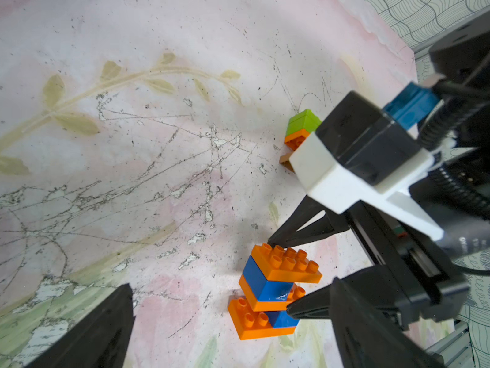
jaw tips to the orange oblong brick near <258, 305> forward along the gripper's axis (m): 0.05
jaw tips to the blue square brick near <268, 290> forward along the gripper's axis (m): 0.05
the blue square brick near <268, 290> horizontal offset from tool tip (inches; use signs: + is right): 1
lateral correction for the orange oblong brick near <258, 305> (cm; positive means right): 2
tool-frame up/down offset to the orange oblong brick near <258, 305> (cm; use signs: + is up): -8
